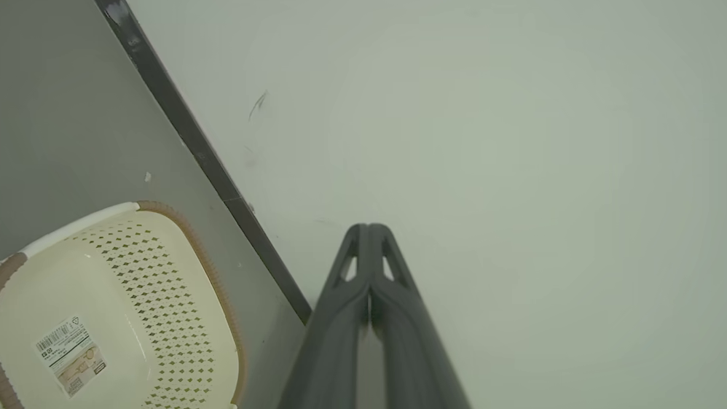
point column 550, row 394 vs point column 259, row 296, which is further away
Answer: point column 550, row 394
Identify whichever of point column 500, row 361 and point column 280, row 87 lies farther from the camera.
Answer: point column 500, row 361
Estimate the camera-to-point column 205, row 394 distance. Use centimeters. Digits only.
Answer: 47.4
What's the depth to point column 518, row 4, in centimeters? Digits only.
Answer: 42.4
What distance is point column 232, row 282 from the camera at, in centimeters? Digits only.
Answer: 70.5
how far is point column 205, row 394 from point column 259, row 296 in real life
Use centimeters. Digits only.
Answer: 30.7
